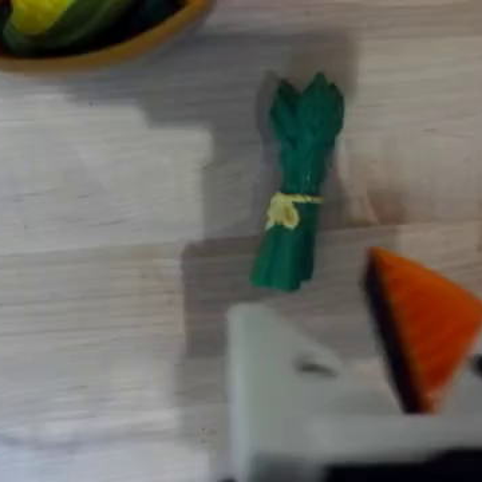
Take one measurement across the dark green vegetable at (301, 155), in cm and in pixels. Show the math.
Physical size ≈ 9.6 cm
Edges: (286, 291), (310, 80)
Apparent size = √((310 − 286)² + (291 − 80)²) = 212 px
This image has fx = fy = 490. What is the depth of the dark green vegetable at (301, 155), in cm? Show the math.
Depth = focal length × physical size ÷ apparent size = 490 × 9.6 ÷ 212 = 22.2 cm
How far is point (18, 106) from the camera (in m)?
0.219
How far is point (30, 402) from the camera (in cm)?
25.1
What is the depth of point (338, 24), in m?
0.229
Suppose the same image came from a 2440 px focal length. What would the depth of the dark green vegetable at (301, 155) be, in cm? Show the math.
Depth = focal length × physical size ÷ apparent size = 2440 × 9.6 ÷ 212 = 110.5 cm
